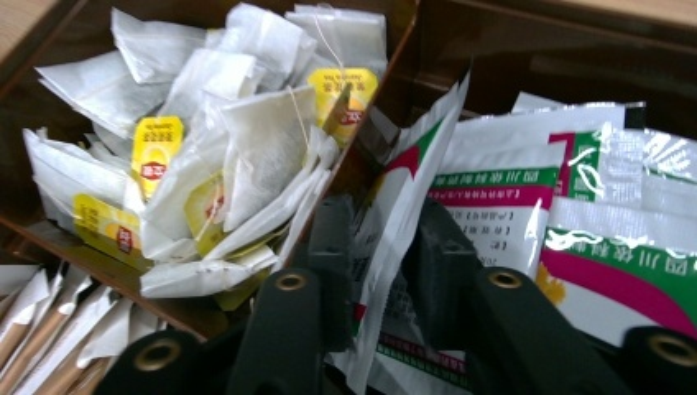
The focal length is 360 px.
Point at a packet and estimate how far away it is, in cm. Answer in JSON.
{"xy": [618, 257], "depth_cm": 9.1}
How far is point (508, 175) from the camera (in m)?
0.108
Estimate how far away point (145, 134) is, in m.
0.129
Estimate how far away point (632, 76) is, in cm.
11.0
